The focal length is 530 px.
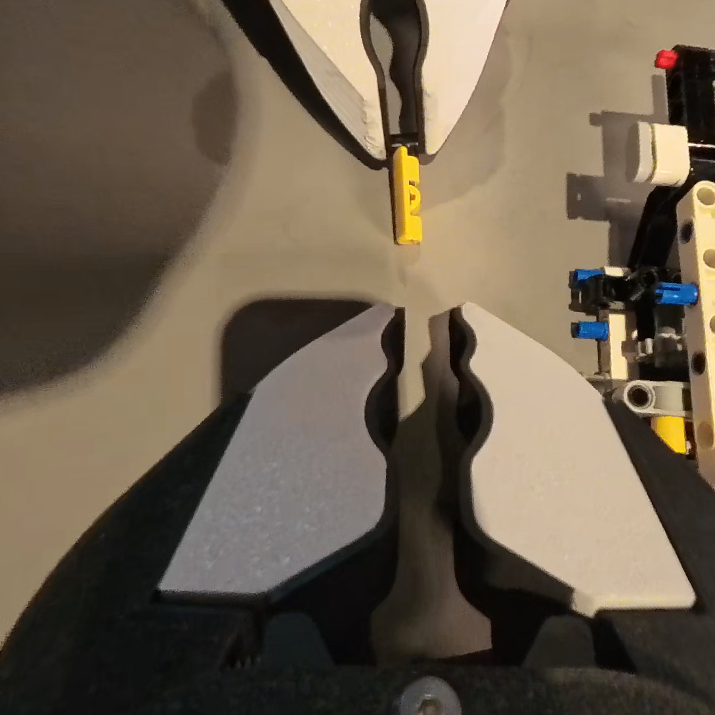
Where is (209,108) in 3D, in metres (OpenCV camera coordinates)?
(-0.044, -0.078, 0.170)

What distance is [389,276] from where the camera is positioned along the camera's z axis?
0.508 feet

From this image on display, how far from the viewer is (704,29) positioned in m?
0.17

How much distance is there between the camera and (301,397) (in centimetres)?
9.7

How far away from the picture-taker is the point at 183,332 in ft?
0.51

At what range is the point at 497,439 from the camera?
0.276ft

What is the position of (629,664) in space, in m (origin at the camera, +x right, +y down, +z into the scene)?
(0.030, 0.034, 0.055)

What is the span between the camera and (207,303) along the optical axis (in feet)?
0.51

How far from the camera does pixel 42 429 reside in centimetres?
15.1

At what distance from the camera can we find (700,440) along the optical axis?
0.11 meters

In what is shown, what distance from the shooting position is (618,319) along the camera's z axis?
0.14 m

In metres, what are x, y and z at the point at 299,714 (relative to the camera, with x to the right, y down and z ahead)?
(-0.005, 0.033, 0.051)
